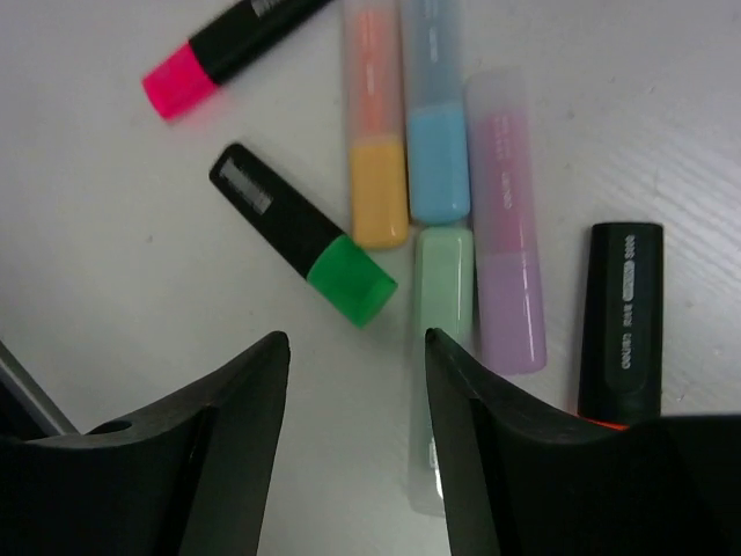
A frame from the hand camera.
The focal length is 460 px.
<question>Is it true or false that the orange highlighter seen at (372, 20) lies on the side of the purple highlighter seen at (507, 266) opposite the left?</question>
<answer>False</answer>
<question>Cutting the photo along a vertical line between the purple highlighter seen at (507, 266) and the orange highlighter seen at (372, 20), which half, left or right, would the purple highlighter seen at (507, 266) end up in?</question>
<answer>Right</answer>
